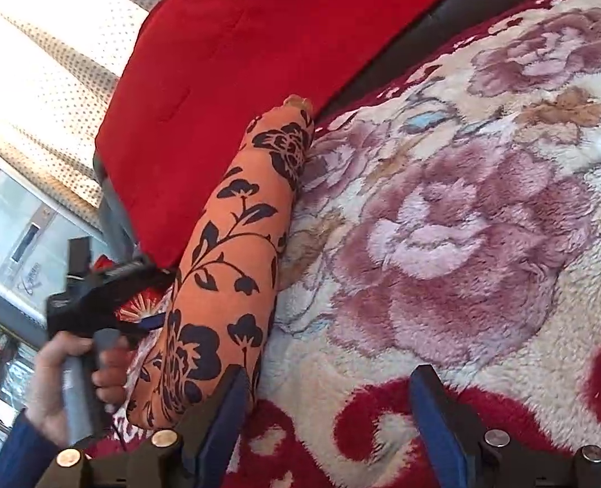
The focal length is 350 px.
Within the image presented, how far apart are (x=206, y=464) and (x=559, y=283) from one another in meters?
0.124

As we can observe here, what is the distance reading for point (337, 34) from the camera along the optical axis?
410 millimetres

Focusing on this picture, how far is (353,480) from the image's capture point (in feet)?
0.374

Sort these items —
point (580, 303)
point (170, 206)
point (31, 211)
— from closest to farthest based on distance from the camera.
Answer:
point (580, 303)
point (170, 206)
point (31, 211)

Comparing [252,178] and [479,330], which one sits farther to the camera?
[252,178]

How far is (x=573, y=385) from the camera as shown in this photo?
73 millimetres

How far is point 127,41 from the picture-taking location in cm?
75.3

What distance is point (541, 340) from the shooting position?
0.091m

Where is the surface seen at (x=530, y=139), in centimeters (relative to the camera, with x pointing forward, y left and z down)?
(14.5, -11.7, -5.7)

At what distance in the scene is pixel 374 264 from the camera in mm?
183

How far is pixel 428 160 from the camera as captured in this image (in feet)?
0.668

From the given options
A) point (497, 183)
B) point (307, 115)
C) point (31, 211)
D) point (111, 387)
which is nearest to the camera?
point (497, 183)

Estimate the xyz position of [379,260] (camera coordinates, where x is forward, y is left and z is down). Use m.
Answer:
(0.182, -0.042, 0.009)

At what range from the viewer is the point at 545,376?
0.269ft

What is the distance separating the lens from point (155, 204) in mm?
716

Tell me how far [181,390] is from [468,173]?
0.190 m

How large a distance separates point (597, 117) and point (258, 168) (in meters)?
0.224

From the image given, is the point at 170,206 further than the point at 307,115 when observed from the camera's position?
Yes

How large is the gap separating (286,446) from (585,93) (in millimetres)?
250

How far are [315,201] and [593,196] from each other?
0.223 metres

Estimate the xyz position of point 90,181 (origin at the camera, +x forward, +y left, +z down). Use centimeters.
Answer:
(111.8, 79.2, -25.0)

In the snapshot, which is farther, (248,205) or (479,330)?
(248,205)

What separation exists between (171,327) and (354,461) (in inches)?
4.63
